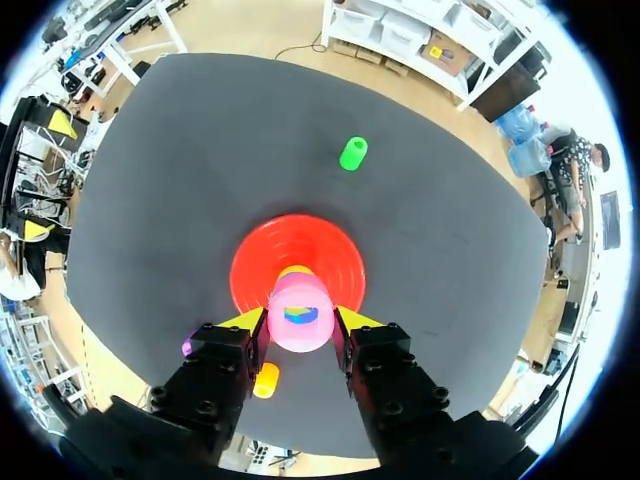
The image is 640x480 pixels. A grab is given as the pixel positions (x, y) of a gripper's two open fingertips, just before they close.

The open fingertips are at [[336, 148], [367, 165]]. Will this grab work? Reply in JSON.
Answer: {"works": true}

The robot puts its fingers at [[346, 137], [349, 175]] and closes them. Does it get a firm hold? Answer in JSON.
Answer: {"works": true}

